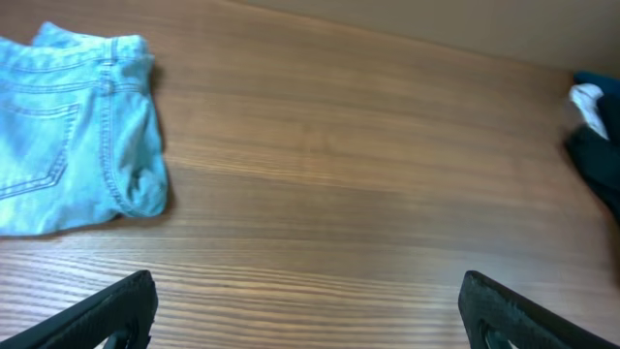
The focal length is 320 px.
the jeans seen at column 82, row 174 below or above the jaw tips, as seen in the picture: above
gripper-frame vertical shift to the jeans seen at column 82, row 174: 6.5 cm down
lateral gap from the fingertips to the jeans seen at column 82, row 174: 22.9 cm to the left
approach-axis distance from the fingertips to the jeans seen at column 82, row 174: 21.1 cm
